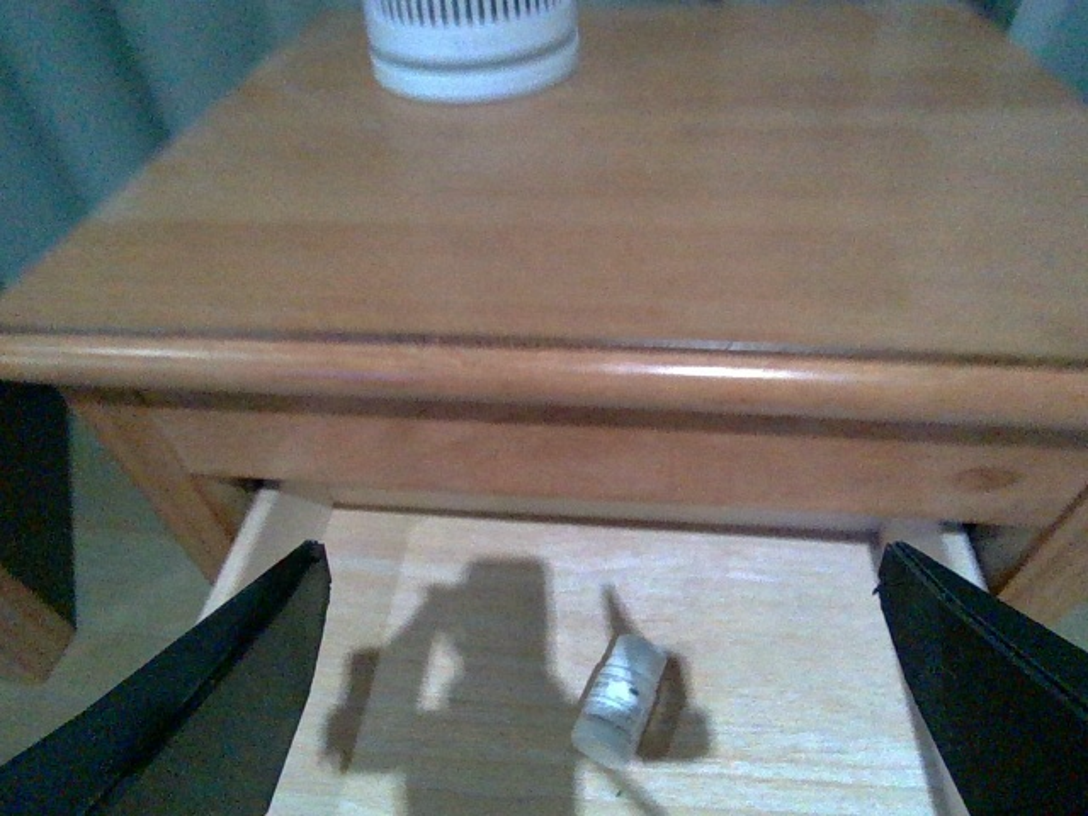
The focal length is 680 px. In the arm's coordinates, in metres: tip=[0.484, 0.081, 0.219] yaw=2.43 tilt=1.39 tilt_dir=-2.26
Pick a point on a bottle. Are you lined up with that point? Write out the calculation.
Bottle: pixel (621, 697)
Where the gripper would land if lowered vertically: (604, 741)
Error right in the image ≈ 0.010 m
Error up in the image ≈ 0.091 m
Image right, in the arm's axes = (cos(yaw), sin(yaw)) = (cos(2.43), sin(2.43)) = (-0.757, 0.653)
Image up, in the arm's axes = (-sin(yaw), cos(yaw)) = (-0.653, -0.757)
Move = error right × image right + error up × image up = 0.010 × (-0.757, 0.653) + 0.091 × (-0.653, -0.757) = (-0.067, -0.062) m
New position = tip + move = (0.484, 0.081) + (-0.067, -0.062) = (0.417, 0.019) m
Distance to move = √((-0.067)² + (-0.062)²) = 0.091 m
Lined up (within 0.02 m)? 0.091 ≥ 0.02, so no
